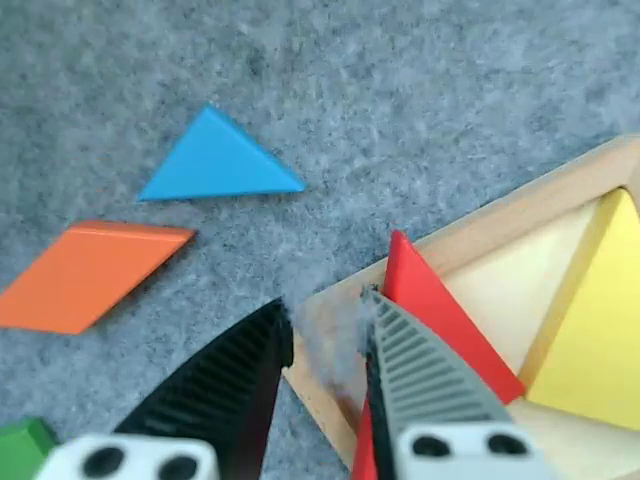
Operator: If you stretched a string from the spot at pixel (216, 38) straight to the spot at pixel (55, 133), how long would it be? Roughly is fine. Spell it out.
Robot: Six centimetres
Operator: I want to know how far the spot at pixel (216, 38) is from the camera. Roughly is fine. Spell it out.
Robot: Twelve centimetres
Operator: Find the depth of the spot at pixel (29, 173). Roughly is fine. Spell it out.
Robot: Fourteen centimetres
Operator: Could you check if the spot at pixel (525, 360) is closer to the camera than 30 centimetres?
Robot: Yes
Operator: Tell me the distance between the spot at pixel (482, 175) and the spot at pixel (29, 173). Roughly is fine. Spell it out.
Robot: Thirteen centimetres
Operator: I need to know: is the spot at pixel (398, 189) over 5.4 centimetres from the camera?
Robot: Yes
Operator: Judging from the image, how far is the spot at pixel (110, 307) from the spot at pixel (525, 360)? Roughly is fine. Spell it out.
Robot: Thirteen centimetres
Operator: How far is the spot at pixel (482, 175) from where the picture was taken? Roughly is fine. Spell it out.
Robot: Thirteen centimetres
